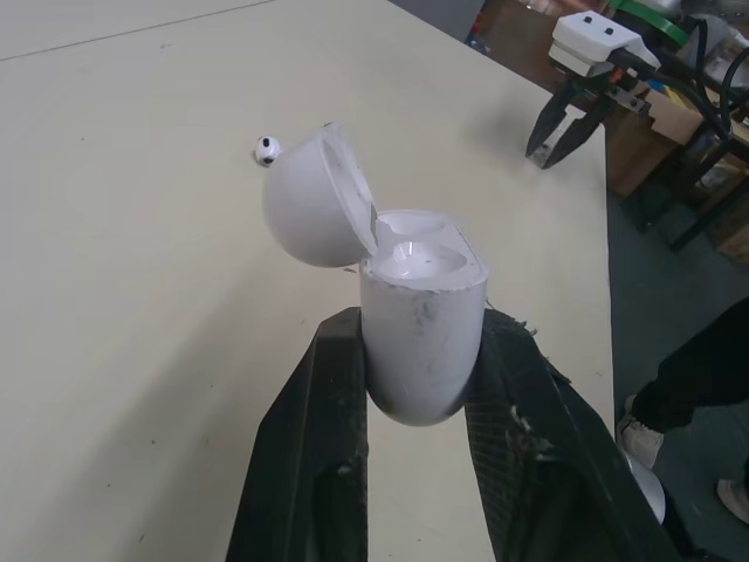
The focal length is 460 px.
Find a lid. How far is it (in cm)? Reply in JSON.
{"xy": [318, 210], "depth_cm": 7.0}
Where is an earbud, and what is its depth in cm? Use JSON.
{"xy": [266, 149], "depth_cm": 26.4}
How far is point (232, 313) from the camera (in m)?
0.19
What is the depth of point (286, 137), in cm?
29.6
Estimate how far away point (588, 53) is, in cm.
33.8
